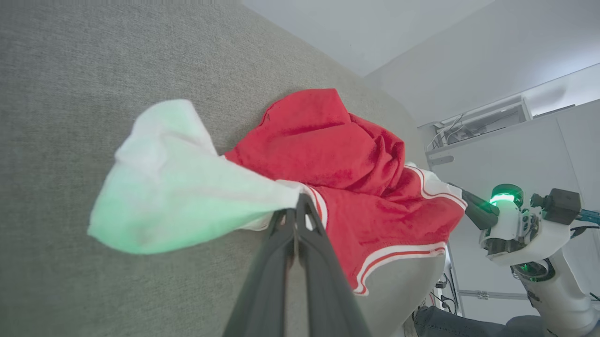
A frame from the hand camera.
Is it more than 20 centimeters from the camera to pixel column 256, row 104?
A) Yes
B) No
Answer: A
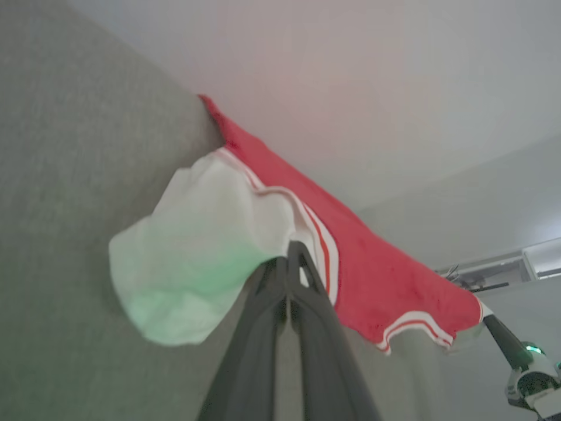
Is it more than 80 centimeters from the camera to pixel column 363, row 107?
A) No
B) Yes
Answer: A
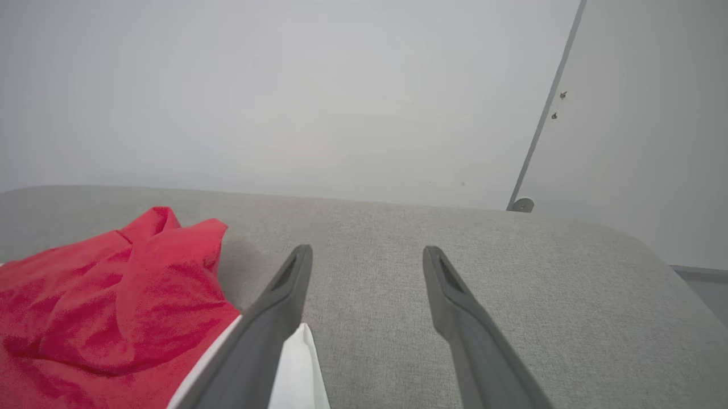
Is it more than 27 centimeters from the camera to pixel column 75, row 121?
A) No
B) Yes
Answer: B
